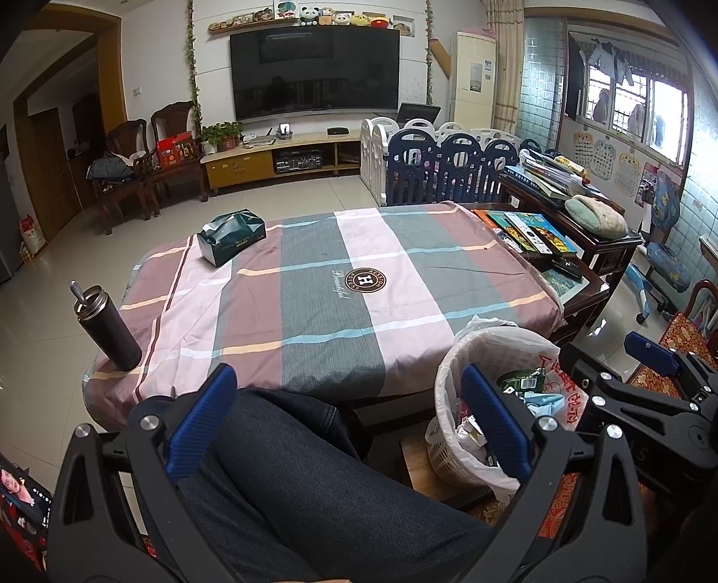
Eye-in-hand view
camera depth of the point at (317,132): 2.5 meters
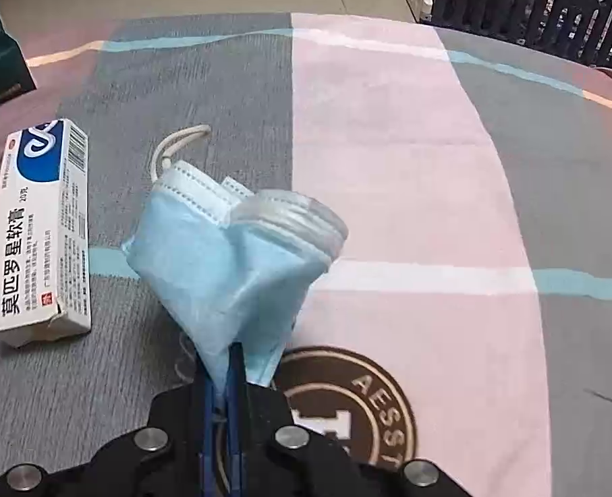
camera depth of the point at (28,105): 0.2 meters
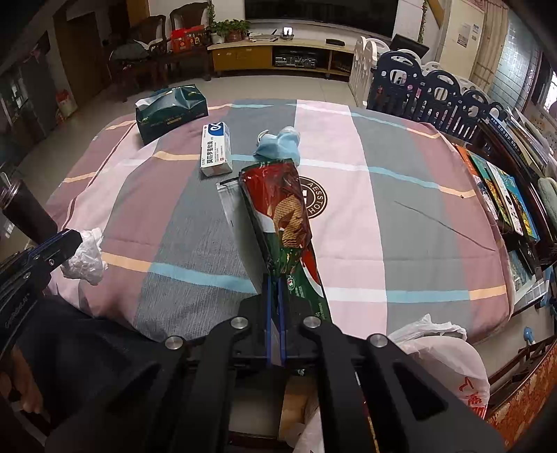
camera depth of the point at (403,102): 1.2 meters
